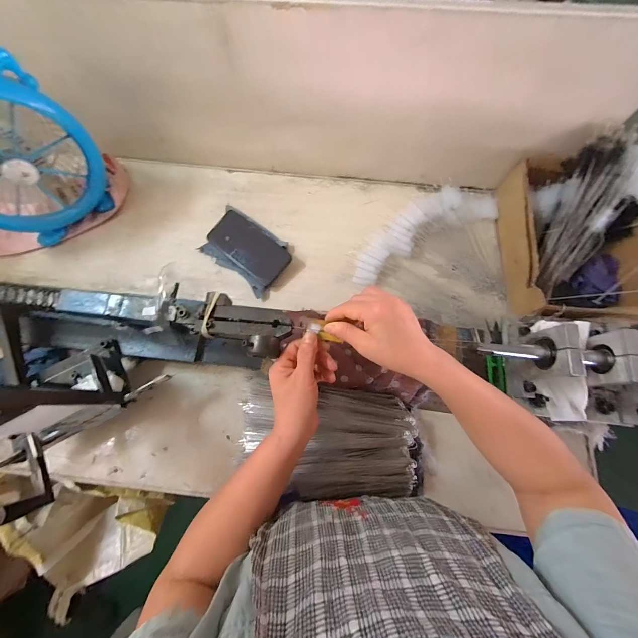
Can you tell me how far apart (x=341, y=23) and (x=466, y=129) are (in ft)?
0.89

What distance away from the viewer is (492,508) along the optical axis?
444 millimetres

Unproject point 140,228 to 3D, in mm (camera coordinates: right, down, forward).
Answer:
(-348, -176, 558)

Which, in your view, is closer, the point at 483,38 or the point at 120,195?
the point at 483,38

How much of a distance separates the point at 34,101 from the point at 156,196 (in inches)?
7.90

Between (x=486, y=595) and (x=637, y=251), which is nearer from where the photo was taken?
(x=486, y=595)

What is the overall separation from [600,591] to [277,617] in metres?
0.23

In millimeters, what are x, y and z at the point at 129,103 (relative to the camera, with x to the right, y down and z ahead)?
(-345, -391, 521)

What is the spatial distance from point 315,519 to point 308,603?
80 millimetres

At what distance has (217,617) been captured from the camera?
0.727 ft

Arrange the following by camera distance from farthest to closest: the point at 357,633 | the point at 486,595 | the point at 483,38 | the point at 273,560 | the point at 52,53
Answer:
1. the point at 52,53
2. the point at 483,38
3. the point at 273,560
4. the point at 486,595
5. the point at 357,633

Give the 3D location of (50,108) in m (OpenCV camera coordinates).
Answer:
(-0.406, -0.317, 0.433)

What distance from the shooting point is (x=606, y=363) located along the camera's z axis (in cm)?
34.7

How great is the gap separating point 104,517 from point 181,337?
426 millimetres

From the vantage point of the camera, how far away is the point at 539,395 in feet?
1.28

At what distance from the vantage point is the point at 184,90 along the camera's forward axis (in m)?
0.49

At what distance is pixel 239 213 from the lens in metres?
0.55

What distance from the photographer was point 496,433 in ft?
0.97

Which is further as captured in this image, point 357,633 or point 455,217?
point 455,217

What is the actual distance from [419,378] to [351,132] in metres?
0.48

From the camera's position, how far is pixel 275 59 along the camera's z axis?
0.43m

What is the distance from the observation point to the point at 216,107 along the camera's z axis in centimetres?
51.0

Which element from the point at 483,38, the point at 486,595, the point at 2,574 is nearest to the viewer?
the point at 486,595
